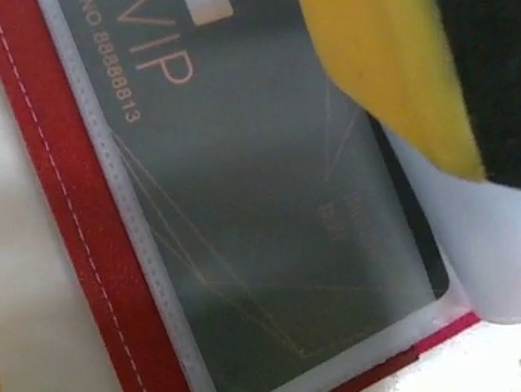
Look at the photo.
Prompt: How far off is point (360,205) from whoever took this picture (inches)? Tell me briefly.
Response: It's about 4.7 in away.

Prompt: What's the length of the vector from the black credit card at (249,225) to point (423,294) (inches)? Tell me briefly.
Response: ~1.6 in

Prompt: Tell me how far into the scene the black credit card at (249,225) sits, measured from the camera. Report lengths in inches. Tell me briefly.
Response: The camera is 4.5 in from the black credit card at (249,225).

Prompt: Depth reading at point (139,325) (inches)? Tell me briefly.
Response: Estimated at 4.5 in.

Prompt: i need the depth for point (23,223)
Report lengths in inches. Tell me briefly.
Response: 4.5 in from the camera.

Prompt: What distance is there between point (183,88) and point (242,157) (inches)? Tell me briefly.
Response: About 0.7 in, straight-line.

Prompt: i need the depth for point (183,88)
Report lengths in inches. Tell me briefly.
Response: Point (183,88) sits about 4.4 in away.

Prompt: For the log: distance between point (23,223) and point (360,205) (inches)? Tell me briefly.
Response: I get 2.6 in.

